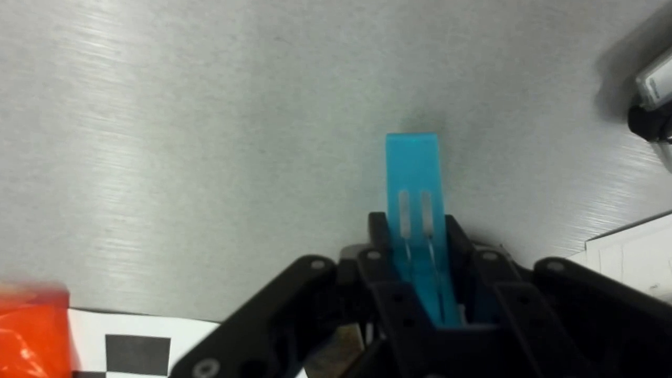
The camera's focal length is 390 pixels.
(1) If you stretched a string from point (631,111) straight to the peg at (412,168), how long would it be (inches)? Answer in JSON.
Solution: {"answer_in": 5}
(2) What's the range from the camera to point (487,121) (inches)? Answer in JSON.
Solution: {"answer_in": 8}
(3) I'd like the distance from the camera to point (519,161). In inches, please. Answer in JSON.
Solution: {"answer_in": 9}
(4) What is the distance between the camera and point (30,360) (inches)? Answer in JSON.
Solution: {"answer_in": 9}
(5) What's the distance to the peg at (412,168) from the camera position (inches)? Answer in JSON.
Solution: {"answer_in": 6}
